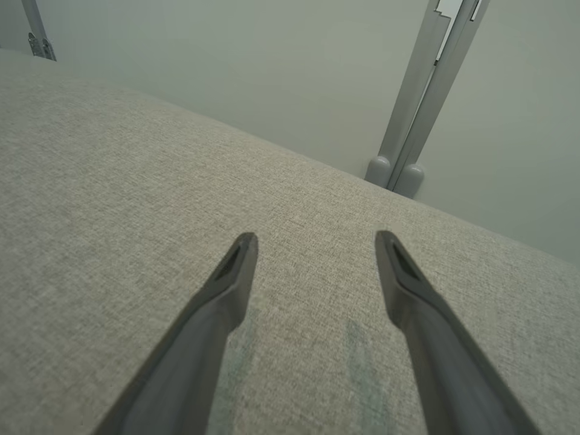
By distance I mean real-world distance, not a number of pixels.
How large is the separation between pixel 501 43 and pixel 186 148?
41.6 cm

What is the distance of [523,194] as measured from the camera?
44.6 cm

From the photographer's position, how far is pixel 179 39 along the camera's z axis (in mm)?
591

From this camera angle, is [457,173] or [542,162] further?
[457,173]

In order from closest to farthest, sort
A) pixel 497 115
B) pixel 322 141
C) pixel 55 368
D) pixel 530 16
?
pixel 55 368 < pixel 530 16 < pixel 497 115 < pixel 322 141

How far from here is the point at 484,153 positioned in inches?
17.50

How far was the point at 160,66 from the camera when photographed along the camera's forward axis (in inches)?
25.66

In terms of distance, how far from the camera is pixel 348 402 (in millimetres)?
110

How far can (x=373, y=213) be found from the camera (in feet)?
0.675

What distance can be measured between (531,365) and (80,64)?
103.7cm

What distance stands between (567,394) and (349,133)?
1.519ft

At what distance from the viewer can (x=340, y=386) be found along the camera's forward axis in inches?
4.48

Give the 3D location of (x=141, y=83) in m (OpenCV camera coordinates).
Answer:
(-0.350, -0.317, 0.708)

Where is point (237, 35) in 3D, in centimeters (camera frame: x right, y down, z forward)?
(-9.4, -32.3, 52.7)

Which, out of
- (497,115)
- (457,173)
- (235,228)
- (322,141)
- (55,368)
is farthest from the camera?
(322,141)

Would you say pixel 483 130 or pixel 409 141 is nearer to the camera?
pixel 483 130

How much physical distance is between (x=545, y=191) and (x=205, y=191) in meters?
0.502

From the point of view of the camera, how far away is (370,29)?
0.422m

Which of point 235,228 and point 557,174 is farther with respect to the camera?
point 557,174

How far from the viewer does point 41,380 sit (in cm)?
10.5

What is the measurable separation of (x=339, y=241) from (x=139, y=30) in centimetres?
69.9

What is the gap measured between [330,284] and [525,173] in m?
0.449

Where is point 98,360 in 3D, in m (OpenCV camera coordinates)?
(-0.071, 0.053, 0.112)
